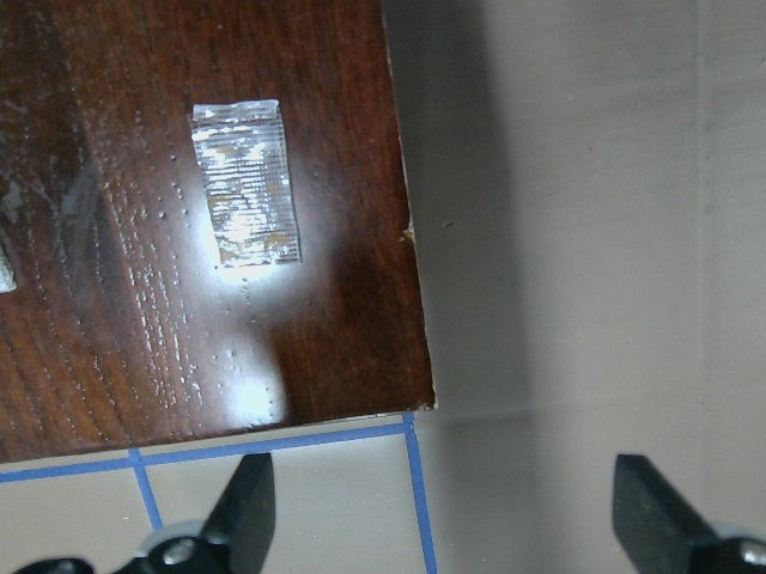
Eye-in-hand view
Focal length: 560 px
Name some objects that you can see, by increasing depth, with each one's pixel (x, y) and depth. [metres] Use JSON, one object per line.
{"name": "clear tape strip", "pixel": [241, 146], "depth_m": 0.203}
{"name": "dark brown wooden board", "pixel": [120, 327], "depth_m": 0.224}

